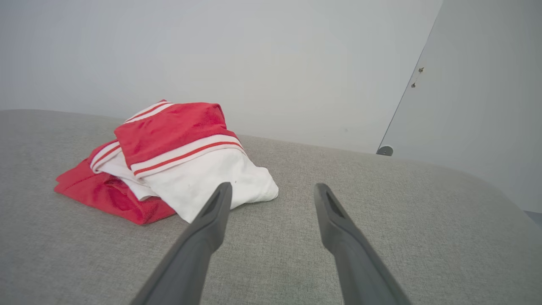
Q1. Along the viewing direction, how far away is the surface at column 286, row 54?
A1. Approximately 48 cm

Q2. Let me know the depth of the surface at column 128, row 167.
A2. Approximately 21 cm

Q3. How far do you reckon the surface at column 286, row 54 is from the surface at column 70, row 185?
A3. Approximately 45 cm

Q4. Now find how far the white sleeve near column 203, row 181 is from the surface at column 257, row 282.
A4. Approximately 10 cm

